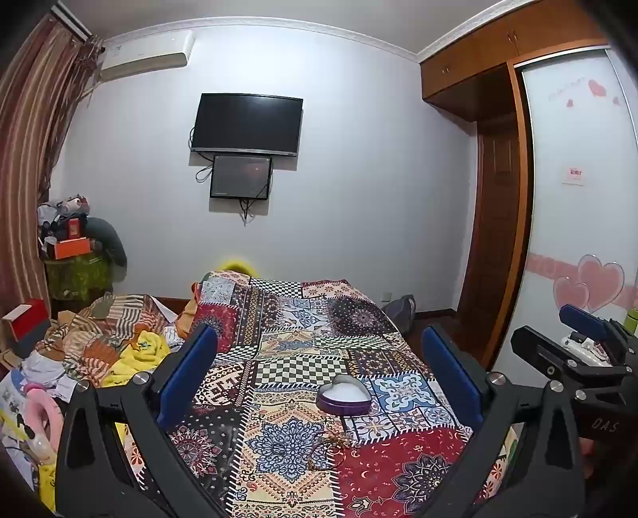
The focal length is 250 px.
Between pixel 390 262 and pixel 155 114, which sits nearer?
pixel 155 114

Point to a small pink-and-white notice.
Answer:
(572, 175)

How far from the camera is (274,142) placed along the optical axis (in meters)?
1.49

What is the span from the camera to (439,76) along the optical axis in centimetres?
145.4

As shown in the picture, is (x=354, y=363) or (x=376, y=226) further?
(x=376, y=226)

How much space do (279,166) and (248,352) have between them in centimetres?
130.1

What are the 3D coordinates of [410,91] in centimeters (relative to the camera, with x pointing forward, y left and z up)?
(169.7, -80.5, 145.8)

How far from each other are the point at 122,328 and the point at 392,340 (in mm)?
1121

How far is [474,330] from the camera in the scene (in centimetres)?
190.3

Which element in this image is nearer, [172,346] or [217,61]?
[172,346]

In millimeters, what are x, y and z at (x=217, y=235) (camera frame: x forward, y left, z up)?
(1591, 711, 148)

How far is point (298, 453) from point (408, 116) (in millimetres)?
2228

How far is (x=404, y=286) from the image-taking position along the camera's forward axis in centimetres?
206.9

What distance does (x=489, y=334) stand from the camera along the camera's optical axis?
1.70m

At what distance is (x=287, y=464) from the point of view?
26.0 cm

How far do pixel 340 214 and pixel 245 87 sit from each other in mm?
1204

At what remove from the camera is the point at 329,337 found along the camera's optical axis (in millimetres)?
811

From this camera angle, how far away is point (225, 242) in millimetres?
1616
